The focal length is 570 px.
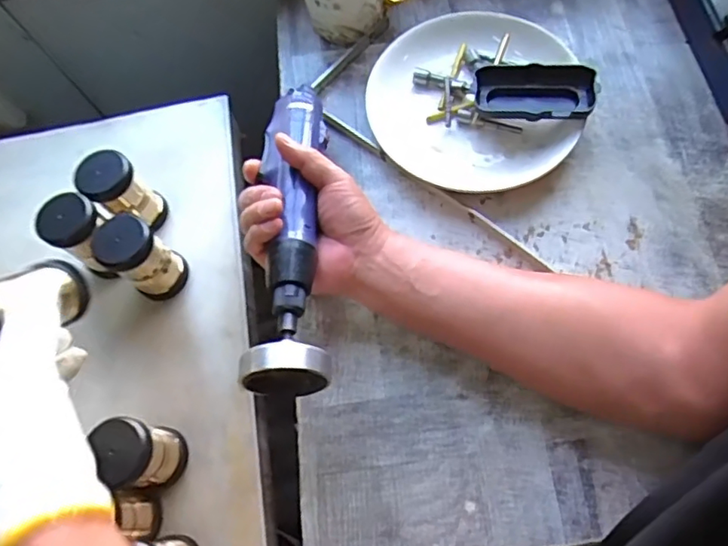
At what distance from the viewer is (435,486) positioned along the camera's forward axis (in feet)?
1.45

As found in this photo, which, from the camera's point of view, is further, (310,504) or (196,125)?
(196,125)

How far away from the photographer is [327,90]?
58.2 centimetres

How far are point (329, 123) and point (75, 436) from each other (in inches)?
13.79

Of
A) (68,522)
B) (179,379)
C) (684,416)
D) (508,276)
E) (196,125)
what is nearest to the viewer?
(68,522)

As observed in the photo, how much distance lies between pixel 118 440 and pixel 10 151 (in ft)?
1.19

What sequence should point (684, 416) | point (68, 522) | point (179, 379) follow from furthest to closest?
point (179, 379), point (684, 416), point (68, 522)

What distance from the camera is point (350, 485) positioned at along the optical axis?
1.475 feet

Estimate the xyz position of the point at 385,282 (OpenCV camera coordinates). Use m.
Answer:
(0.017, 0.007, 0.447)

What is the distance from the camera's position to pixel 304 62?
60.3 centimetres

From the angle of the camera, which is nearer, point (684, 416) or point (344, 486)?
point (684, 416)

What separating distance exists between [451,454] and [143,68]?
595 mm

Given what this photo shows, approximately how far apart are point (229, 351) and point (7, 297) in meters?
0.18

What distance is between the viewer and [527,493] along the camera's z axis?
1.415 ft

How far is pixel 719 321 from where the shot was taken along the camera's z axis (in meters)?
0.34

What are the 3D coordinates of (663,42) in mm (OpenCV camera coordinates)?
(310, -238, 559)

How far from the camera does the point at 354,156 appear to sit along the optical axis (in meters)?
0.56

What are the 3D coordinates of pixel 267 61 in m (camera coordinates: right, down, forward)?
(-0.122, -0.269, 0.723)

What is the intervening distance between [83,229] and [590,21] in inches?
20.81

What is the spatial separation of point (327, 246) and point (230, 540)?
0.23 m

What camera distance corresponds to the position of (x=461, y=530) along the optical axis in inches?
16.84

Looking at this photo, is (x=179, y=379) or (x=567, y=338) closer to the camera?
(x=567, y=338)

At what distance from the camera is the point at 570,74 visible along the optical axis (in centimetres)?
50.2
